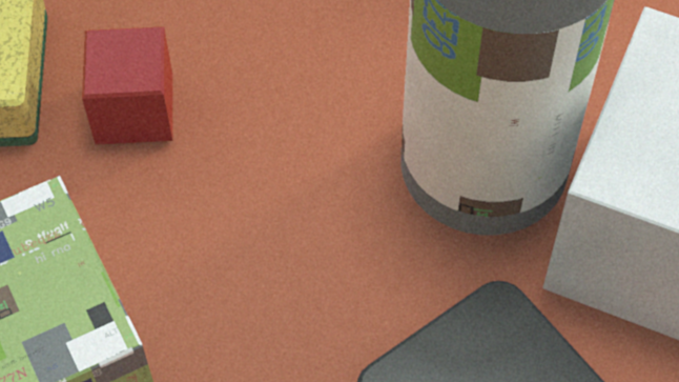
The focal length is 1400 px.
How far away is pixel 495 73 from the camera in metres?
0.46

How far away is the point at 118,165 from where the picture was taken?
1.883 feet

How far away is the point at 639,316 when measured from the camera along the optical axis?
0.53 meters

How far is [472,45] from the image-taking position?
45.5cm

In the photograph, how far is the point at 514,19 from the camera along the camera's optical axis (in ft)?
1.44

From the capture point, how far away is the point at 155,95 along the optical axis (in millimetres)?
550

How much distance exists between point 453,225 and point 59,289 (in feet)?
0.66

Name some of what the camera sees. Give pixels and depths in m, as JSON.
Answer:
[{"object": "block", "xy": [128, 85], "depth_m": 0.551}]

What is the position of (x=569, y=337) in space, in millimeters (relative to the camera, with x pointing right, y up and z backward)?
(88, -56, -533)

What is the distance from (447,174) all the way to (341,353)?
0.258ft

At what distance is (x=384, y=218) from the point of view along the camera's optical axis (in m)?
0.56

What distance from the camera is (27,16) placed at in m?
0.57

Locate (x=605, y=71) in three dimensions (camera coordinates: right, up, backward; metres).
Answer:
(0.114, 0.051, -0.597)
